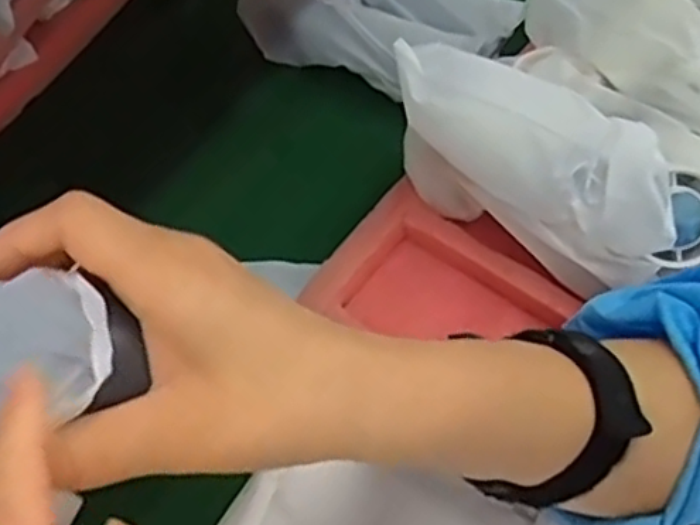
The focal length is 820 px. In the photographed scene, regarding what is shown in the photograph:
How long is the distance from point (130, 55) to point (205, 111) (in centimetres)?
8.8

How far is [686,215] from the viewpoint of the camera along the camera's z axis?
489 millimetres

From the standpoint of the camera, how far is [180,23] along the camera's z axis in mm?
735

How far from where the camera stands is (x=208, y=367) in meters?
0.25

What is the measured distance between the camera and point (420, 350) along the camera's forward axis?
11.63 inches

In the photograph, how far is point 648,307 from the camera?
0.37m

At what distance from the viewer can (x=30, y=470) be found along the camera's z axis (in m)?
0.20

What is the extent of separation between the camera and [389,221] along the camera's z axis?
1.654ft

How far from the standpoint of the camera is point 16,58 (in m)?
0.61

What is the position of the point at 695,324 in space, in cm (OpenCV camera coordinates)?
(14.6, 2.5, 35.1)

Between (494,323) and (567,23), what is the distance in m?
0.19

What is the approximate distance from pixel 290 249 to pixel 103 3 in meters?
0.31

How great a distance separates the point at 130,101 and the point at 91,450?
60.6cm

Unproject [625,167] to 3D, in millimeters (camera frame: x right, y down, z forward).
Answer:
(139, -48, 407)

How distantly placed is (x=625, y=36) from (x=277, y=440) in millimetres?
351

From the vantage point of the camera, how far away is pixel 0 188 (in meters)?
0.65

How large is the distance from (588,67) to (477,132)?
0.12m

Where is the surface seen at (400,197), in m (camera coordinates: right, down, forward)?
(0.032, -0.041, 0.509)
